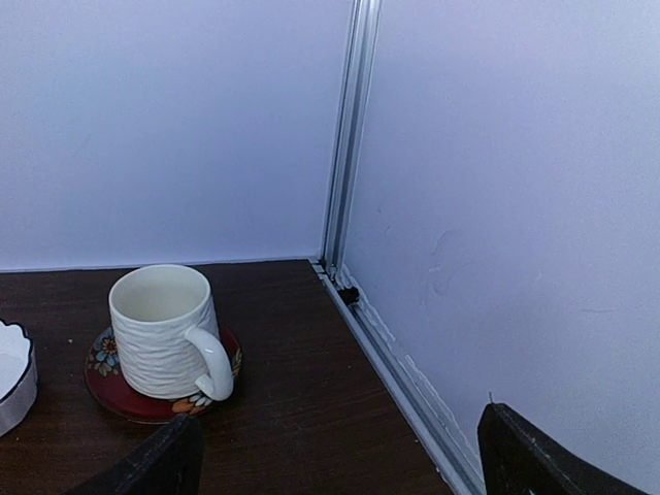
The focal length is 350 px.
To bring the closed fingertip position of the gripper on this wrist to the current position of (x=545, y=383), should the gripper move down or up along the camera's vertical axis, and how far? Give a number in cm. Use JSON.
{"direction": "down", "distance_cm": 5.2}

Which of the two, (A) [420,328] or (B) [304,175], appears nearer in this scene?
(A) [420,328]

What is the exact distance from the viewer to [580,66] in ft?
0.595

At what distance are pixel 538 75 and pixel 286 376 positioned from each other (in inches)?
13.77

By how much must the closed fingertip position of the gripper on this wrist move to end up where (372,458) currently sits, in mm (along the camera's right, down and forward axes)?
(30, 121, 159)

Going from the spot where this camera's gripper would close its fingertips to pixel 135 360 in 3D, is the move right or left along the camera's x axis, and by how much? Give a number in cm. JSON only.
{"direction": "left", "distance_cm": 16.3}

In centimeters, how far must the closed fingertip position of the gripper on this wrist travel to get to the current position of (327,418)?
21.9

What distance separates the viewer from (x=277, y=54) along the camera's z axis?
0.437 m

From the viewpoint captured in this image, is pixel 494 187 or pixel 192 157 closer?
pixel 494 187

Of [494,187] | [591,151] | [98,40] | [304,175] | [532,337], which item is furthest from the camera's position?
[304,175]

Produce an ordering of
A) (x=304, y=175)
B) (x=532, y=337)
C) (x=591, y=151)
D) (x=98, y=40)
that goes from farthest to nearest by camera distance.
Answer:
(x=304, y=175)
(x=98, y=40)
(x=532, y=337)
(x=591, y=151)

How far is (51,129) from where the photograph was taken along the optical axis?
358 mm

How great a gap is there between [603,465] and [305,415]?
0.249 metres

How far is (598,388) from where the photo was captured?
7.01 inches

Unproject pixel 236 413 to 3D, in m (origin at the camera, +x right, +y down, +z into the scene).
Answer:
(-0.087, 0.148, 0.277)

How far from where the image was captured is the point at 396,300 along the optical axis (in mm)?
435

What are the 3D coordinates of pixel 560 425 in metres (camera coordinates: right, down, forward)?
(0.170, 0.136, 0.202)

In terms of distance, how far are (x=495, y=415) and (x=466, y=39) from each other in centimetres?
33.0

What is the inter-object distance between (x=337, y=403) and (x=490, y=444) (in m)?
0.240

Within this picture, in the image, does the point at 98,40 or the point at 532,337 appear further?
the point at 98,40

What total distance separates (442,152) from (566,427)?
0.279 m

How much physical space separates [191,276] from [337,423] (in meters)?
0.187

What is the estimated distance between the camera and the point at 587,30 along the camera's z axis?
6.59 inches

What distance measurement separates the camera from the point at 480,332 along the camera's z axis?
0.297 meters

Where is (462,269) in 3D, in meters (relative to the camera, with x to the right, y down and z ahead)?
(0.123, 0.023, 0.321)

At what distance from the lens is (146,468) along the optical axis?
6.4 cm

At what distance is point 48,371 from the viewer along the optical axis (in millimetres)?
256
